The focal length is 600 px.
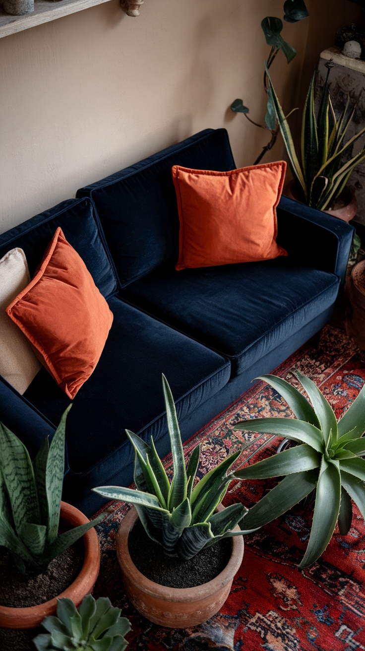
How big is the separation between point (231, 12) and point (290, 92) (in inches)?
29.2

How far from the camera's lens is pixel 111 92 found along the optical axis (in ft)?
8.08

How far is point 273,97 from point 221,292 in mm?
1017

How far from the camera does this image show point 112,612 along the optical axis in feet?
4.82

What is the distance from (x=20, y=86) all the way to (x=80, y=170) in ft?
1.51

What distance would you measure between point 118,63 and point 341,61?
1.19m

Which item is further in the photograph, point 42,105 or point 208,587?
point 42,105

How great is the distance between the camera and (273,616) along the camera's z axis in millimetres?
1844

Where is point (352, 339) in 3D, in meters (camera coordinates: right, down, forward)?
(0.81, 0.07, 2.86)

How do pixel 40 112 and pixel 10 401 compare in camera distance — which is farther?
pixel 40 112

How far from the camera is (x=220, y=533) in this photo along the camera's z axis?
5.24 ft

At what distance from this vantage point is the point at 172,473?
2213 mm

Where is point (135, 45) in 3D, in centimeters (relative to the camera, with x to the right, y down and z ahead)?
(-19, -115, 246)

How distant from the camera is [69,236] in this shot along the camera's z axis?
2.19 metres

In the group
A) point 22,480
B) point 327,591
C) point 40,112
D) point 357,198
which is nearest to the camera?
point 22,480

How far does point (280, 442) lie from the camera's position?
2299mm

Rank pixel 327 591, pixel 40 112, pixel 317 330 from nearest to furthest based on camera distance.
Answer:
pixel 327 591
pixel 40 112
pixel 317 330

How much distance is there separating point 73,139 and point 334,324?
4.96ft

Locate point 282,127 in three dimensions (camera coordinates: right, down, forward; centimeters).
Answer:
(47, -93, 283)

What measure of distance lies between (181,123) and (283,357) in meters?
1.22

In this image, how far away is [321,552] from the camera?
1699 mm

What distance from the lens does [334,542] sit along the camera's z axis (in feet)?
6.70

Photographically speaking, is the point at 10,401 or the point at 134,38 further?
the point at 134,38
